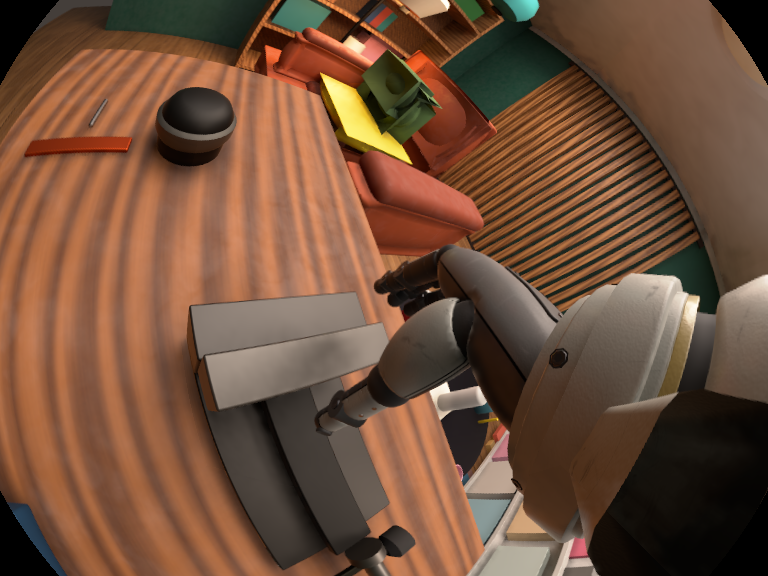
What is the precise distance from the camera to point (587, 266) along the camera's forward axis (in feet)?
7.492

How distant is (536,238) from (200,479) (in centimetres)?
319.9

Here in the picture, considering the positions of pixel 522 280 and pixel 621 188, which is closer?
pixel 522 280

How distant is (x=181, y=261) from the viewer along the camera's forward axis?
0.227 m

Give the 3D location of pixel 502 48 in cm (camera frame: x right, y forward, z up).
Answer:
(178.6, 246.8, 361.1)

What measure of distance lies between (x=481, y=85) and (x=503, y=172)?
1.542m

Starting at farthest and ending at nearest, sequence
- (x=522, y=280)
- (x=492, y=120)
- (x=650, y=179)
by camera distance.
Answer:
1. (x=492, y=120)
2. (x=650, y=179)
3. (x=522, y=280)

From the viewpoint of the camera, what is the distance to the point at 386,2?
163.4 centimetres

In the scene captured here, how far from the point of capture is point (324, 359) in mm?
181

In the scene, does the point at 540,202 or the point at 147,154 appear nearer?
the point at 147,154

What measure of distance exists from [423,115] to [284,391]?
157.5cm

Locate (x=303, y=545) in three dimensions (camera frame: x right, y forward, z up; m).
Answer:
(-0.081, 0.163, -0.260)

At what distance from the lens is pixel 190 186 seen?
25.9cm

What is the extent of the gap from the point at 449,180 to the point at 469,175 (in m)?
0.308

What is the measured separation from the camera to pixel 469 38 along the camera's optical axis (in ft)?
6.222

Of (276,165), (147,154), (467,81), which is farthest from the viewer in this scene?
(467,81)

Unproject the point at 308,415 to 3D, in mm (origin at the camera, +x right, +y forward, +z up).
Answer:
(-72, 222, -122)

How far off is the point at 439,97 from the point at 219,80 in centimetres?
164.5

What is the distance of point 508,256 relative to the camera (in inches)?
115.88

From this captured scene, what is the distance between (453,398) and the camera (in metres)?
0.792

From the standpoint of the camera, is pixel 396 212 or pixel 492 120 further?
pixel 492 120

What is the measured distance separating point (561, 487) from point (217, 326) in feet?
0.639

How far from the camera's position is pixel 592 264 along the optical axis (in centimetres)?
224.0
